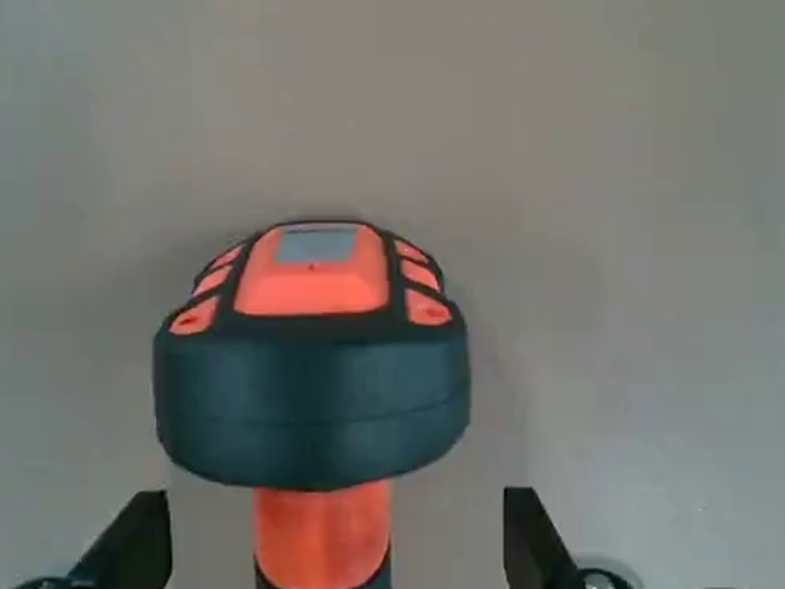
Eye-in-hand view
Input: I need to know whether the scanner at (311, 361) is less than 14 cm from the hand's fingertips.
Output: yes
